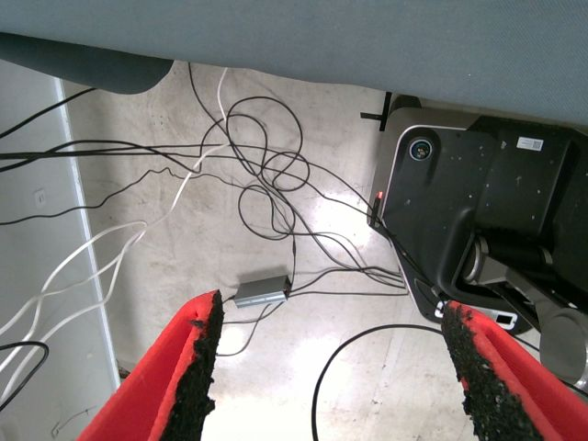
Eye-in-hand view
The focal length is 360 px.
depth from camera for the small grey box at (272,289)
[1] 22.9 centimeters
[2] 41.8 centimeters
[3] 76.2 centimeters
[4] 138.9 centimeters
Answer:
[4] 138.9 centimeters
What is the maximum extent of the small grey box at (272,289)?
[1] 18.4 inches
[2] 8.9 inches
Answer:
[2] 8.9 inches
